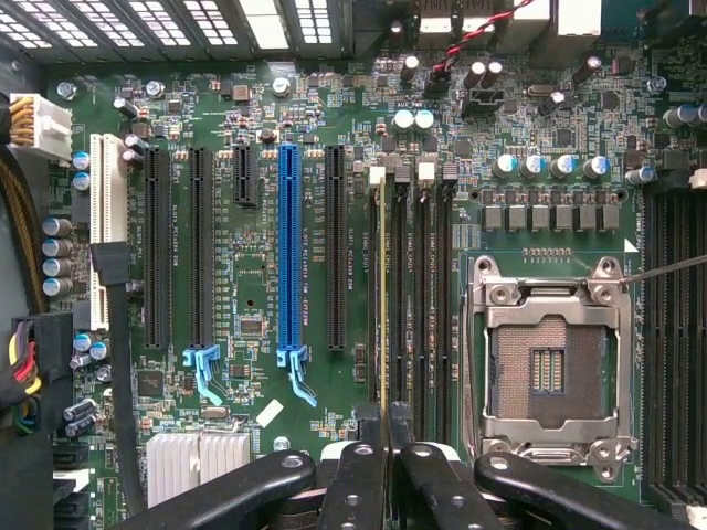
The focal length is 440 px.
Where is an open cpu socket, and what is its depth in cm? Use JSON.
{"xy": [549, 370], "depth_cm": 19.7}
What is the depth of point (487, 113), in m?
0.20
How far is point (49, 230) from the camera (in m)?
0.20
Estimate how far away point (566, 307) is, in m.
0.19
